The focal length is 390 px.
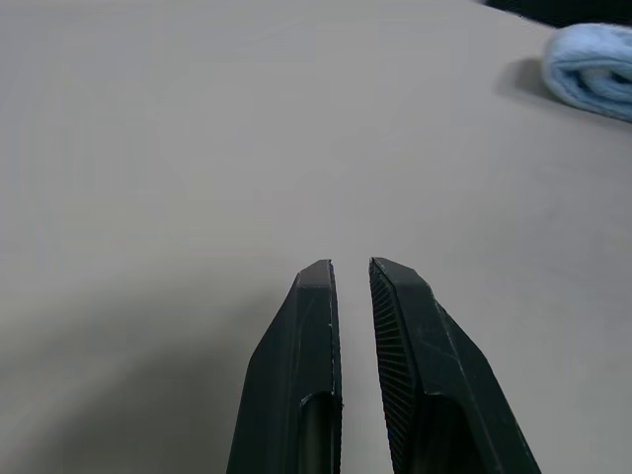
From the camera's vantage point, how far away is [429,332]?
67mm

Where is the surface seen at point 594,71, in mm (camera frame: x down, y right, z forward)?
(-127, 212, 292)

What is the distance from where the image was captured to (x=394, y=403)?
0.070m

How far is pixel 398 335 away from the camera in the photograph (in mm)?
68

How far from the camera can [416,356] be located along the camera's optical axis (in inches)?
2.48

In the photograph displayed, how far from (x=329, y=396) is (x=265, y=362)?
13 mm

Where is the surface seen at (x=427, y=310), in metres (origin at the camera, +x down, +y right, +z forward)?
(0.013, 0.020, 0.072)

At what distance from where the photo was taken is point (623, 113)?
0.952 feet

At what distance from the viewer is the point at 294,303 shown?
75 mm

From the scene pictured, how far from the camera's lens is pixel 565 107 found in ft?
1.055

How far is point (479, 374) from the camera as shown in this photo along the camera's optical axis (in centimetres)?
6.2

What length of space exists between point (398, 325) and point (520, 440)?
0.025 m

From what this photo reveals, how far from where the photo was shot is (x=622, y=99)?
0.288 m

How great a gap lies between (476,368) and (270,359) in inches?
1.33

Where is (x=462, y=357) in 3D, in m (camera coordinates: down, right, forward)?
(0.020, 0.024, 0.064)
